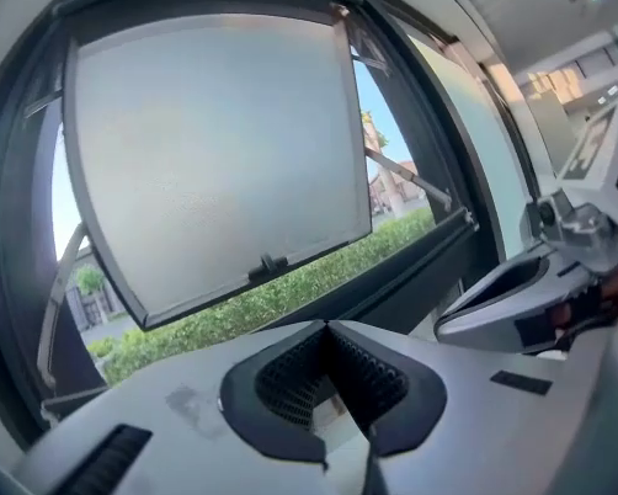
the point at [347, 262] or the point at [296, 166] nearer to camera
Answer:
The point at [296, 166], by the look of it.
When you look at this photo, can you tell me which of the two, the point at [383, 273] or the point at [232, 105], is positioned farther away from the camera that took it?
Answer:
The point at [232, 105], by depth.
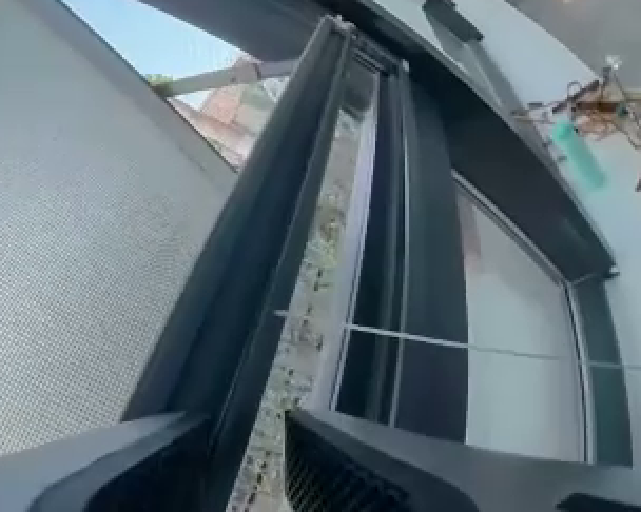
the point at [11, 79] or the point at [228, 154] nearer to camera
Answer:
The point at [11, 79], by the look of it.
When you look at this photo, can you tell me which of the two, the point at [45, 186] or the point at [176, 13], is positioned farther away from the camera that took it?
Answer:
The point at [176, 13], by depth.
